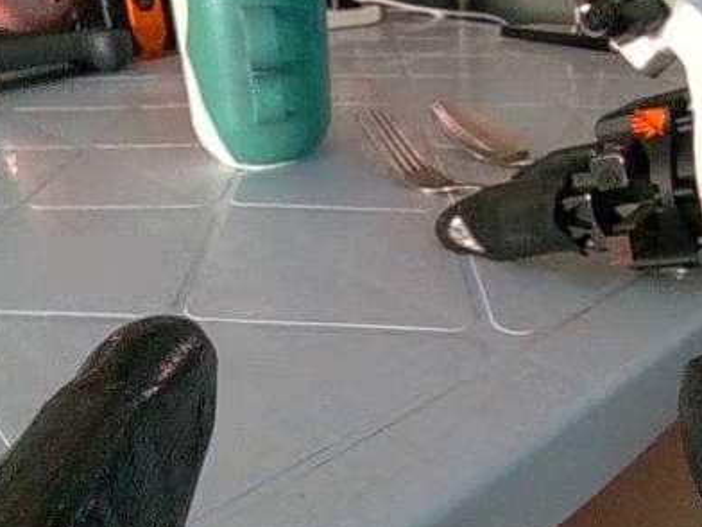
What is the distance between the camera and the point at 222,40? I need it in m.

0.357

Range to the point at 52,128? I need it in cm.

51.0

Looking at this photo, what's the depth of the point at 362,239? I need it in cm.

30.8

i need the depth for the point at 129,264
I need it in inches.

11.8

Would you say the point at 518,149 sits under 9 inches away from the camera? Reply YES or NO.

NO

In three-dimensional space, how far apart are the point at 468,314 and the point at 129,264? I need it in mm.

141

